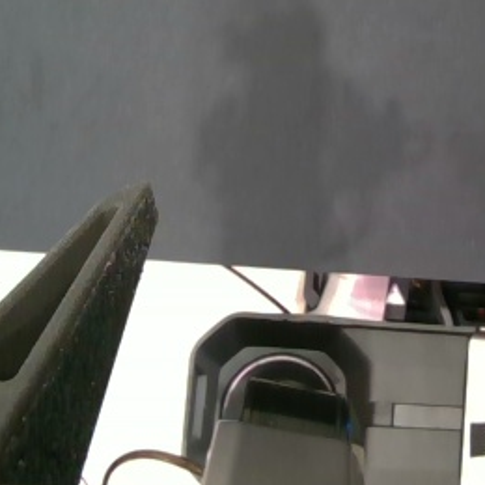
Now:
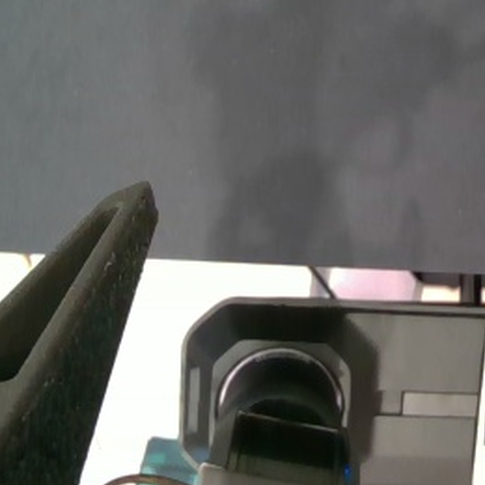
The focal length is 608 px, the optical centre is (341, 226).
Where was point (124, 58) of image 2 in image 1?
[172, 80]
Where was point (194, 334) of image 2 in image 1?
[202, 345]
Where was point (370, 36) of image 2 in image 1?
[369, 67]
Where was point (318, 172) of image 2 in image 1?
[324, 182]
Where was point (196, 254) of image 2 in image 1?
[215, 256]
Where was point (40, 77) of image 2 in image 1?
[102, 93]
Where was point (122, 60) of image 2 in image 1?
[170, 81]
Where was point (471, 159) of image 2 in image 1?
[450, 173]
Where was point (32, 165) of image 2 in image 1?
[84, 169]
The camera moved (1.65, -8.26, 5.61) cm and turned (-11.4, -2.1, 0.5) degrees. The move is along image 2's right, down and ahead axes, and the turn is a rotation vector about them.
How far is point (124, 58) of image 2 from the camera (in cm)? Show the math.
Match in image 1: (172, 80)
Lens distortion: small
Corrected for the turn = (172, 80) rotated by (11.4, 2.1, -0.5) degrees = (183, -53)
Parallax in y = -53 - 58 = -111 px
Pixels from centre = -53 - 226 = -279 px
Depth = (focal length * move down - pixels from centre * move ahead) / parallax = (608 * (-8.26) - (-279) * 5.61) / (-111) = (-5022.08 - (-1565.19)) / (-111) = -3456.89 / (-111) = 31.1 cm
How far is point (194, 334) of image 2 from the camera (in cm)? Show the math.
Match in image 1: (202, 345)
Lens distortion: small
Corrected for the turn = (202, 345) rotated by (11.4, 2.1, -0.5) degrees = (228, 223)
Parallax in y = 223 - 334 = -111 px
Pixels from centre = 223 - 226 = -3 px
Depth = (focal length * move down - pixels from centre * move ahead) / parallax = (608 * (-8.26) - (-3) * 5.61) / (-111) = (-5022.08 - (-16.83)) / (-111) = -5005.25 / (-111) = 45.1 cm
